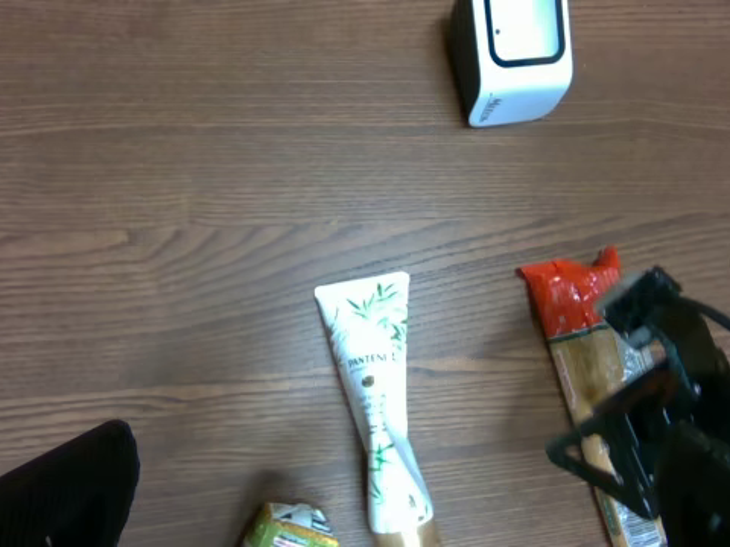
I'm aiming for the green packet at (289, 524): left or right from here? Left.
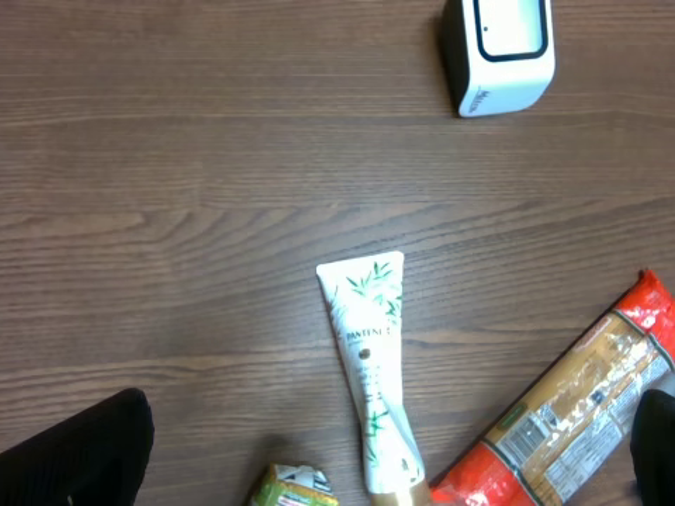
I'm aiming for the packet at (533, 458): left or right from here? Right.
